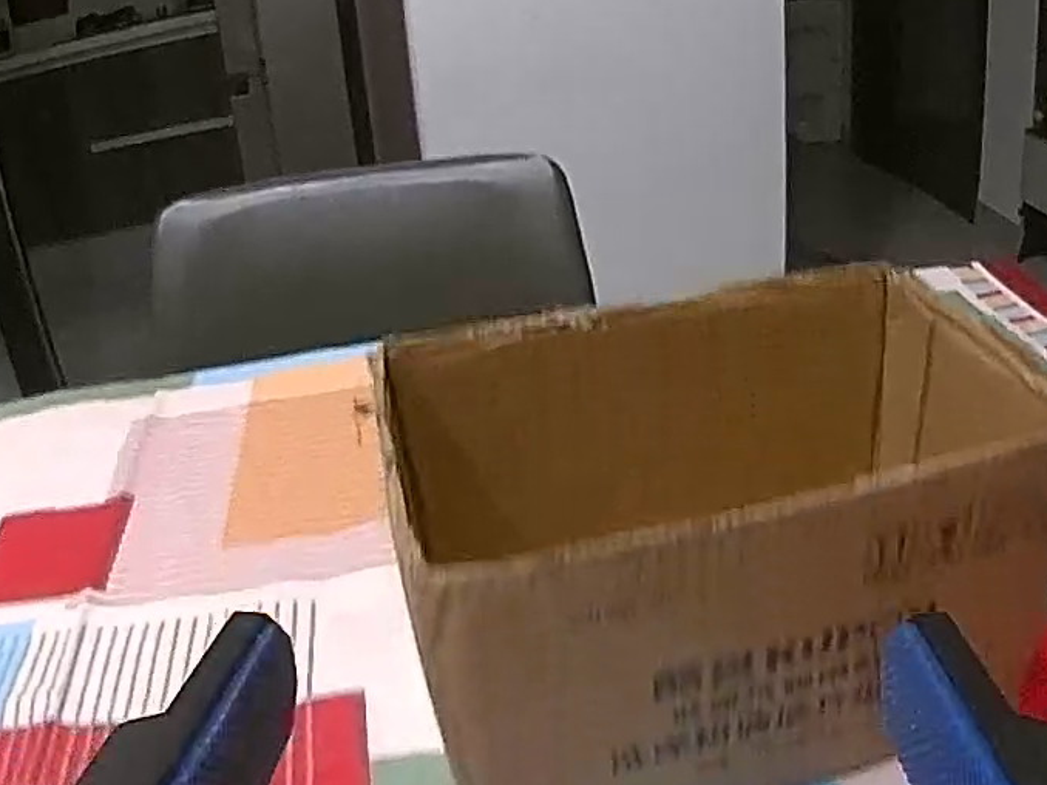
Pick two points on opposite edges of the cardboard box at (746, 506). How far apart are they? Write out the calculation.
Actual span ≈ 19.7 cm
Opposite edges: (698, 299), (811, 779)
Apparent span = √((811 - 698)² + (779 - 299)²) = 493 px
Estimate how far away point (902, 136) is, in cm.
324.0
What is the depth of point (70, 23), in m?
3.117
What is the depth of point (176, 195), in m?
3.206
